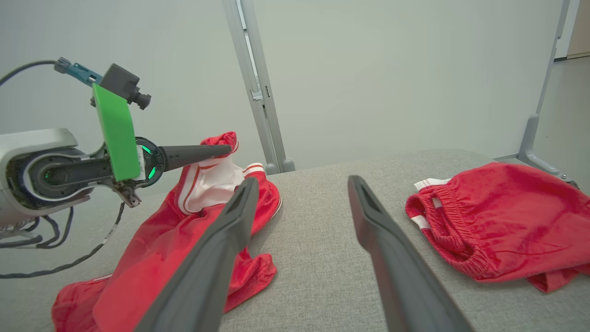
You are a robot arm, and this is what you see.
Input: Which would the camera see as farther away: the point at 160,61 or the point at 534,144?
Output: Probably the point at 534,144.
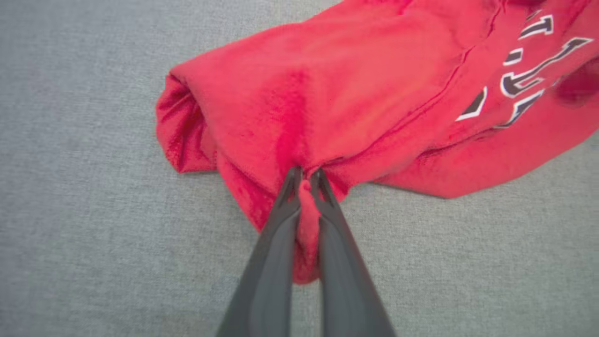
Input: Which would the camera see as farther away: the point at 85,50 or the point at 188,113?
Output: Probably the point at 85,50.
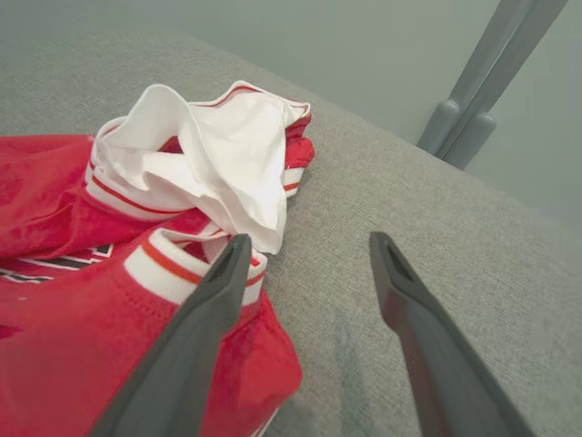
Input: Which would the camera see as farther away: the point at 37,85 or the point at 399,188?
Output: Probably the point at 37,85.
